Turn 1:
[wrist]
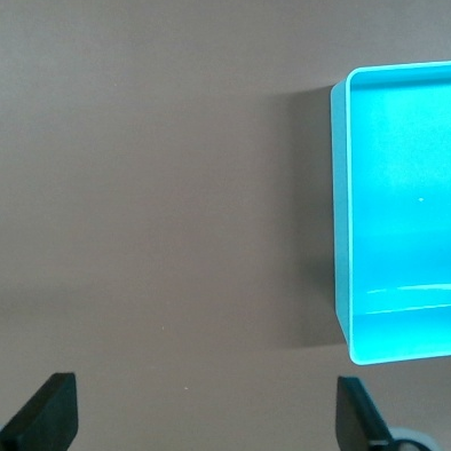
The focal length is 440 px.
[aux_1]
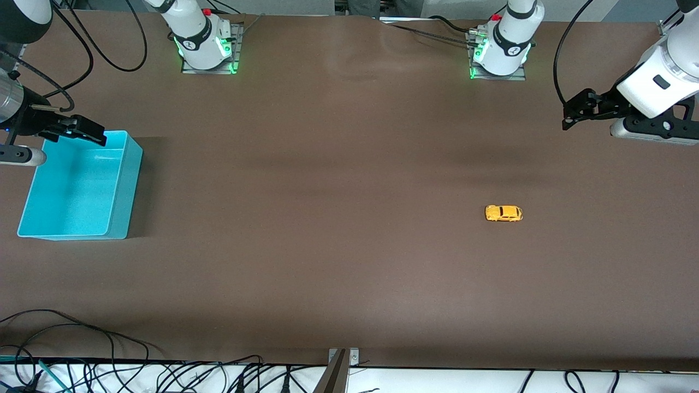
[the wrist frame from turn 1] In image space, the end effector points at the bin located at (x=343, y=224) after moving up.
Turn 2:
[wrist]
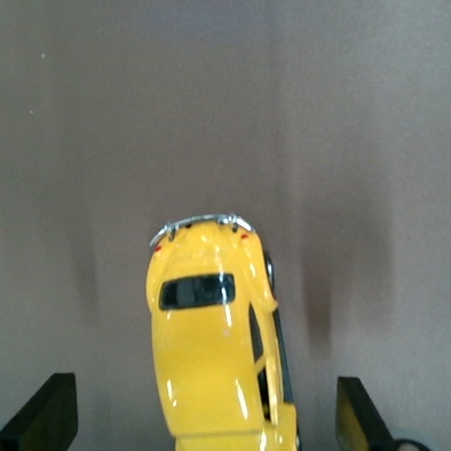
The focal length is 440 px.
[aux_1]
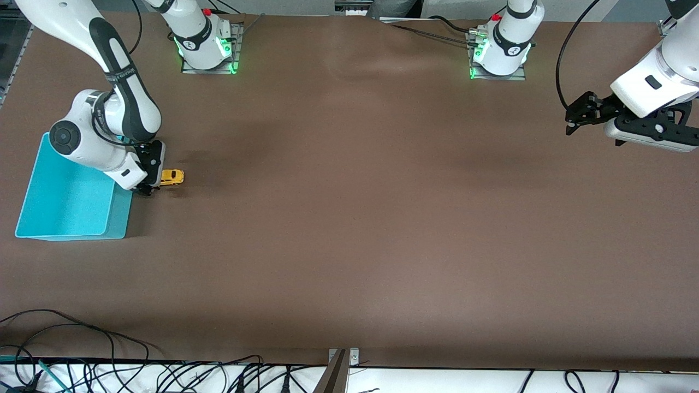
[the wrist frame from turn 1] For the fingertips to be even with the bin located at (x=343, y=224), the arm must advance 34 cm.
